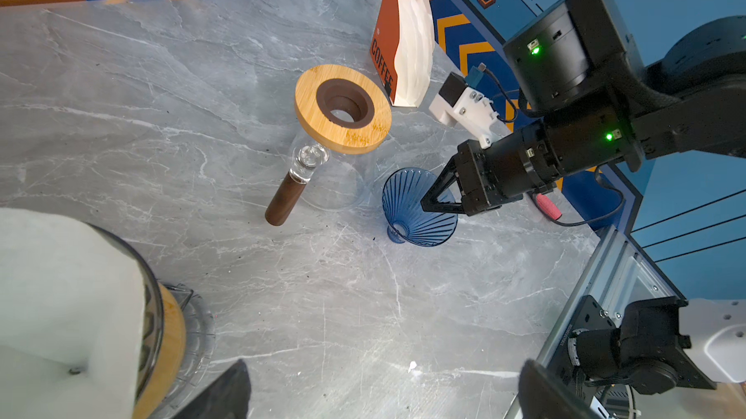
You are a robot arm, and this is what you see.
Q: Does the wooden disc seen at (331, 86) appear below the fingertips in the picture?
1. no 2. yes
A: 1
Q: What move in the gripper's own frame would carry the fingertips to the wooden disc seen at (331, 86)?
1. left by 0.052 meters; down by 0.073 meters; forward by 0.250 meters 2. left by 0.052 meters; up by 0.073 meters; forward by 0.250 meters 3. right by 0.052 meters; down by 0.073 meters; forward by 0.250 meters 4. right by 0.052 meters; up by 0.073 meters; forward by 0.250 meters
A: 2
